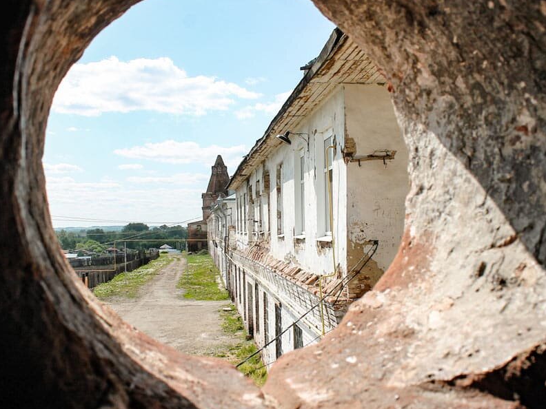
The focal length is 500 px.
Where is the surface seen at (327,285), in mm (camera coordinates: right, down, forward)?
(729, 1090, 6804)

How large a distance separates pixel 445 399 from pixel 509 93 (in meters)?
1.03

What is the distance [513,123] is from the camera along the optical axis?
5.67 ft

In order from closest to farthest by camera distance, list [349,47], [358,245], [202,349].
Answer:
[349,47] < [358,245] < [202,349]

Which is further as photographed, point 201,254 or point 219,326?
point 201,254

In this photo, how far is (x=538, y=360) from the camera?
4.86 feet

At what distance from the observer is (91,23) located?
5.13 feet

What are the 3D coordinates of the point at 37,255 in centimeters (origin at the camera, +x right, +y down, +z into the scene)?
(-58, 13, 125)

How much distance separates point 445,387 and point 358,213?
5006 mm

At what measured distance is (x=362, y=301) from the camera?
2.23 m

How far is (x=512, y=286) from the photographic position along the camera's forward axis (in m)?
1.69

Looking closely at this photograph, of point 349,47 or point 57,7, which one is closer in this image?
point 57,7

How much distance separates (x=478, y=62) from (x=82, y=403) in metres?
1.63

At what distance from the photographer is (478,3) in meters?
1.65

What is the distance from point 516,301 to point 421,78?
3.10ft

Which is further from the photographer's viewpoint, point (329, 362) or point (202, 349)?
point (202, 349)

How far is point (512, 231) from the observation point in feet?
5.68

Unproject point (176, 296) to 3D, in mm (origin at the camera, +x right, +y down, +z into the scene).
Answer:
(-4980, 4733, 25914)

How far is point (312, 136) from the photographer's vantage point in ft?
26.9

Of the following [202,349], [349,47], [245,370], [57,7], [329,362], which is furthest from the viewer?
[202,349]

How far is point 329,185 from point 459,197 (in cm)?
533

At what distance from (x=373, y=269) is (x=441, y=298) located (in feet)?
15.4

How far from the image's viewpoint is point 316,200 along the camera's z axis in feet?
26.2
